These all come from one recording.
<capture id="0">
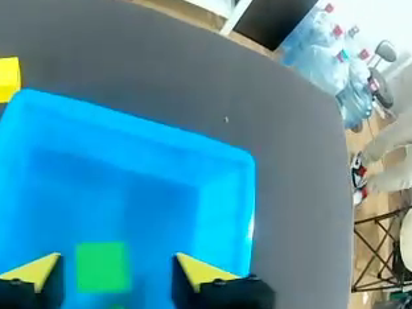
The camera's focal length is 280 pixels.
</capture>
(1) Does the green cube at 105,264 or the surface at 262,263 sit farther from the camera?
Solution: the surface at 262,263
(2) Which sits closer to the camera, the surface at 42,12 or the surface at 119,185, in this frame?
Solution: the surface at 119,185
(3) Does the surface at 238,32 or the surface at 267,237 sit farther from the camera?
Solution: the surface at 238,32
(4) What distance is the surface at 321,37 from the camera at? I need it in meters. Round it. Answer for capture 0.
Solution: 1.29m
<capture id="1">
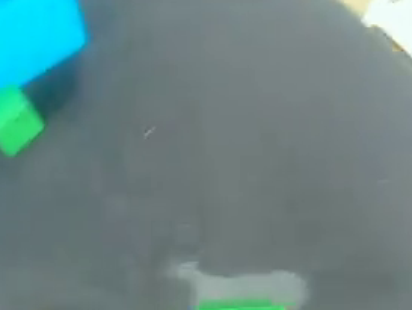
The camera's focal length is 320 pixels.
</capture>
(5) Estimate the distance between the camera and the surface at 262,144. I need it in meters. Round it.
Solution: 0.20m
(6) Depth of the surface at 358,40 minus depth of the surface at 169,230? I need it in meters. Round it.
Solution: 0.07m
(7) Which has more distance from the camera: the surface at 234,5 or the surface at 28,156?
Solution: the surface at 234,5
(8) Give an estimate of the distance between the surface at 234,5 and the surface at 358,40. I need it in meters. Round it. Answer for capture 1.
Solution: 0.11m
